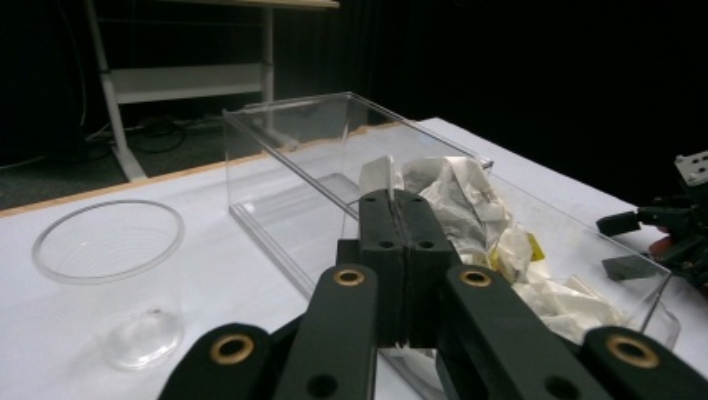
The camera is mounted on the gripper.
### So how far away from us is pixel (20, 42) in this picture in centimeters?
110.7 cm.

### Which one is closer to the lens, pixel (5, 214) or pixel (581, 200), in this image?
Pixel (5, 214).

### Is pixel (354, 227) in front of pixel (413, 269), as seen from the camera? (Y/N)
N.

